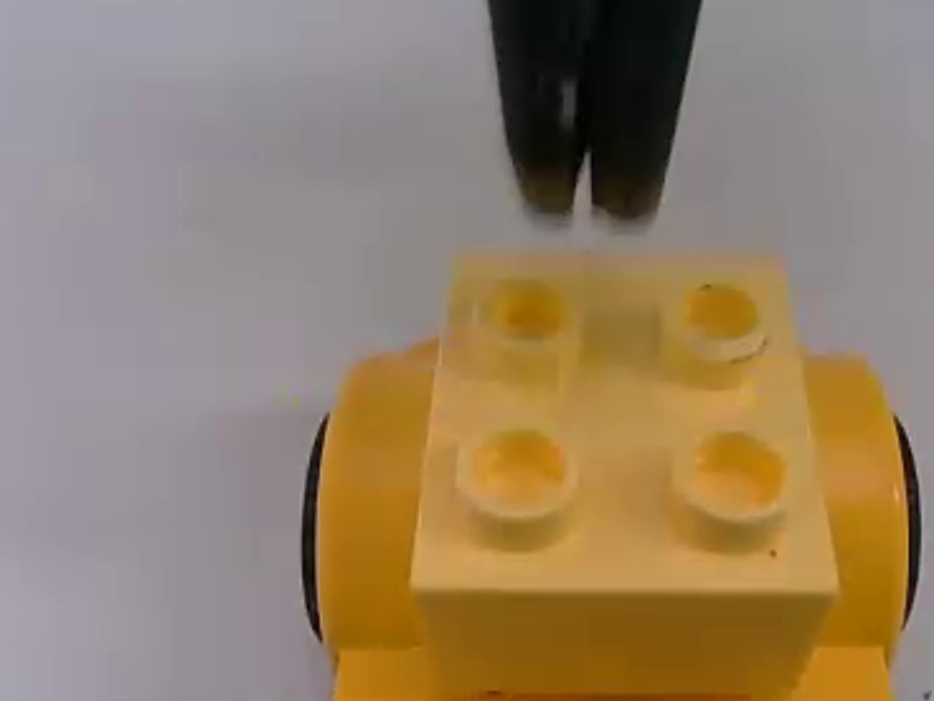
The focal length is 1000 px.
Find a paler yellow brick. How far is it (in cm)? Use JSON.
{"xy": [623, 631], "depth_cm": 8.0}
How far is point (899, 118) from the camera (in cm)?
18.7
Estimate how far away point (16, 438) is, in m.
0.13
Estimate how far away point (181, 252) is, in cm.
15.7
